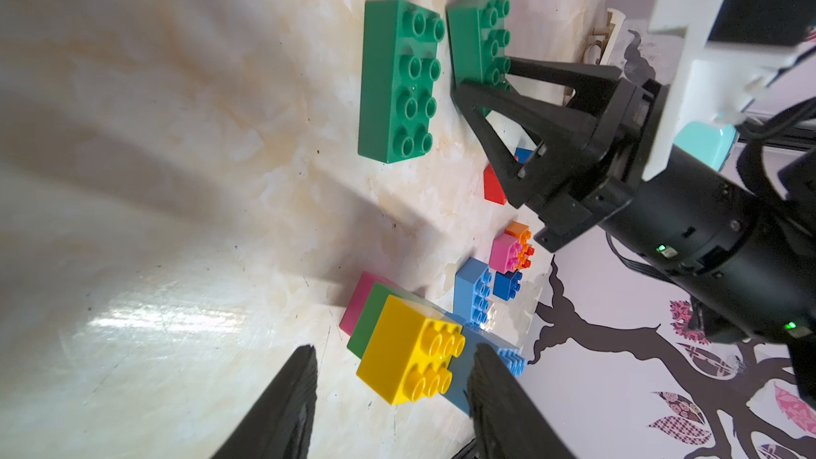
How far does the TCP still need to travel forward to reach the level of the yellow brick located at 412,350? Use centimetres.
1.8
